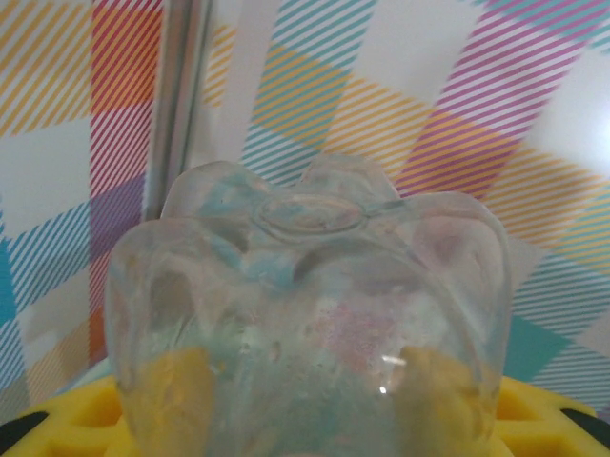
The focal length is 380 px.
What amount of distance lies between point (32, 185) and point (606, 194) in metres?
0.51

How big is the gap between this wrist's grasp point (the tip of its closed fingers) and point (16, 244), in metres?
0.32

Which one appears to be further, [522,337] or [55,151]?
[522,337]

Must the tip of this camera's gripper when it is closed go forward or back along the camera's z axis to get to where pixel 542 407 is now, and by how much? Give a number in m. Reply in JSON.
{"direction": "back", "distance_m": 0.031}

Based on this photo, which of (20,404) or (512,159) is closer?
(512,159)

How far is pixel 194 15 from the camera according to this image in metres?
0.36

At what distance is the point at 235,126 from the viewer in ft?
1.41

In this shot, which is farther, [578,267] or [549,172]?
[578,267]

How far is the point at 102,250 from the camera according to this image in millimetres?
426

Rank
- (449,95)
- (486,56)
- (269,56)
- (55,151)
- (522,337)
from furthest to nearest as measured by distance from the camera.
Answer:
(522,337) → (269,56) → (449,95) → (486,56) → (55,151)

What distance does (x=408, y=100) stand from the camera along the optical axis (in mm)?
364

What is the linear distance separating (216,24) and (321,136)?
0.16 meters

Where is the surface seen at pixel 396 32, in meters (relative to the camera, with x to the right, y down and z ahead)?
(0.089, -0.181, 0.341)

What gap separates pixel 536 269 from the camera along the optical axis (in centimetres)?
40.2

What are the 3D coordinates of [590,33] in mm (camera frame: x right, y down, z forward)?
(237, -160, 302)

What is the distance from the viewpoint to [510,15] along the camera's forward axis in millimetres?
312

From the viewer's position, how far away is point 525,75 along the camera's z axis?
0.33 meters

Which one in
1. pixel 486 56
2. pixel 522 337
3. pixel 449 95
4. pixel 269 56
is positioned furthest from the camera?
pixel 522 337

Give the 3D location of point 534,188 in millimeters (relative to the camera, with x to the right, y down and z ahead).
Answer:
(232, -40, 367)

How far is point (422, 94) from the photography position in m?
0.36

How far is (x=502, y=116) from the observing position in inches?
13.64

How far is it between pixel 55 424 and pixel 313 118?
37.6 centimetres

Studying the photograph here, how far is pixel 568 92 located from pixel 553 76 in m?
0.02

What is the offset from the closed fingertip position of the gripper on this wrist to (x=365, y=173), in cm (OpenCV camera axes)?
(6.8, -9.4, 29.9)

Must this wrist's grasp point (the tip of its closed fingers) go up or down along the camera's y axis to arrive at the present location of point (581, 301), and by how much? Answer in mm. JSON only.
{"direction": "down", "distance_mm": 43}

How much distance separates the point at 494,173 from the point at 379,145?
11.7 centimetres

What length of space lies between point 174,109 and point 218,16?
106 millimetres
